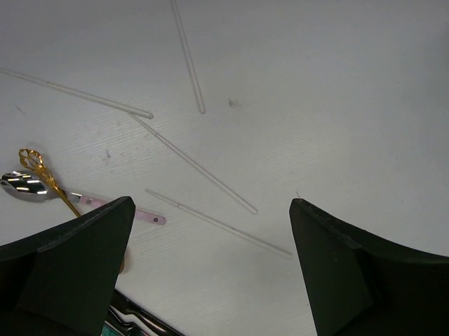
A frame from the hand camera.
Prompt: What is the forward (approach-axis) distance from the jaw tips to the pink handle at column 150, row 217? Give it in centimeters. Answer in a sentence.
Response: The remaining forward travel before the fingers are even with the pink handle at column 150, row 217 is 11.0 cm.

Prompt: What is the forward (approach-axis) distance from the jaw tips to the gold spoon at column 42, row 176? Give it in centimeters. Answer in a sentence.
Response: The remaining forward travel before the fingers are even with the gold spoon at column 42, row 176 is 13.8 cm.

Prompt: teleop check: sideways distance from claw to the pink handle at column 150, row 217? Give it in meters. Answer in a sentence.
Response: Centering the tool tip on the pink handle at column 150, row 217 calls for a sideways translation of 0.094 m left.

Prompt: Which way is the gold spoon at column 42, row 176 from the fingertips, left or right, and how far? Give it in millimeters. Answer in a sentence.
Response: The lateral shift required before the jaws line up with the gold spoon at column 42, row 176 is 229 mm left.

